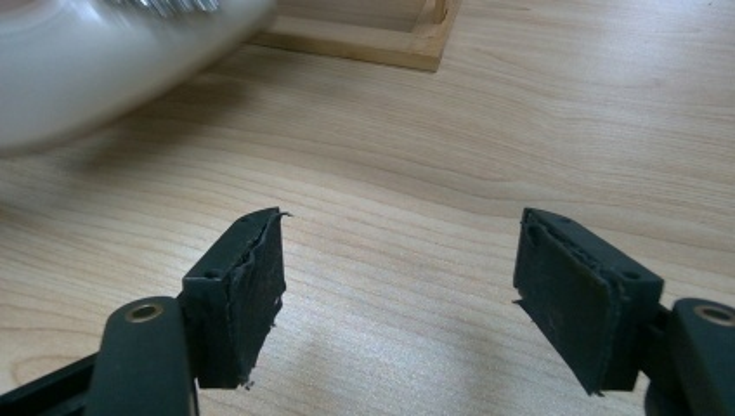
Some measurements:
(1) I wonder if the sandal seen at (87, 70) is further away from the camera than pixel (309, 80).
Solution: No.
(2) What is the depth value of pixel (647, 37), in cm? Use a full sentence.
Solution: The range from the camera to pixel (647, 37) is 22.0cm.
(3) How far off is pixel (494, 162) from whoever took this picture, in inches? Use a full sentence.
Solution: The z-distance from the camera to pixel (494, 162) is 6.5in.
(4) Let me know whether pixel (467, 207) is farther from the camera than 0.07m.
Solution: Yes.
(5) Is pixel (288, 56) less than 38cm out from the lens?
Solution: Yes.
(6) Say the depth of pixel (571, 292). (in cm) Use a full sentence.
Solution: Pixel (571, 292) has a depth from the camera of 6.9cm.
